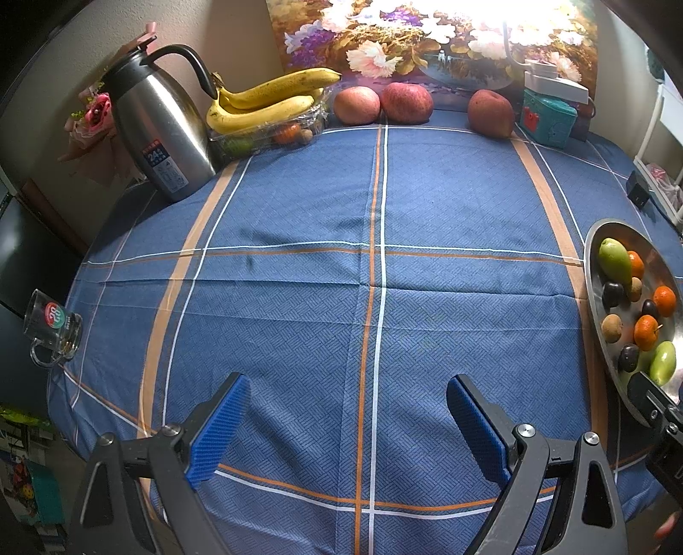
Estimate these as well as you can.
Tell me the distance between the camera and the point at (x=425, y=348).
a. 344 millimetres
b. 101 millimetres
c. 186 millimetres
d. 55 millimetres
c.
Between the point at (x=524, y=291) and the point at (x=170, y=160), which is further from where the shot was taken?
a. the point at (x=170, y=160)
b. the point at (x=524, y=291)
a.
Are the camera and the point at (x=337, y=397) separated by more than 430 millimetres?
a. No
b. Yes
a.
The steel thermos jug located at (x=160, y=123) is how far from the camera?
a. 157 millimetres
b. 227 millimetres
b.
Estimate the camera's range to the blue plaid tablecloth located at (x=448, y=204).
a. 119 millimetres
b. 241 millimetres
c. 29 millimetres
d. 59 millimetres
b.
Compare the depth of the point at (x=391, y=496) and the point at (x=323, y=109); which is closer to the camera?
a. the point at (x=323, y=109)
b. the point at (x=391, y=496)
b.
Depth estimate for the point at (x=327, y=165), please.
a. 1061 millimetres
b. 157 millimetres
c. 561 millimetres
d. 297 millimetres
d.
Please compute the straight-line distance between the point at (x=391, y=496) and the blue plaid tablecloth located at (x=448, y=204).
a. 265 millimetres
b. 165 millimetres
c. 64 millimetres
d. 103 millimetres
a.
